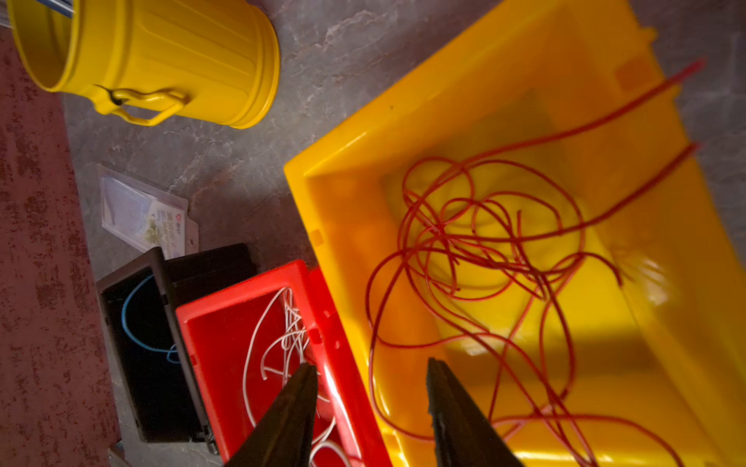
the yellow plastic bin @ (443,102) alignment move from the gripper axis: right: 3 centimeters, up: 8 centimeters
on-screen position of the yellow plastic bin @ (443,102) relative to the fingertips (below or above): above
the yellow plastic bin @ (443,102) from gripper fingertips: 10 centimeters
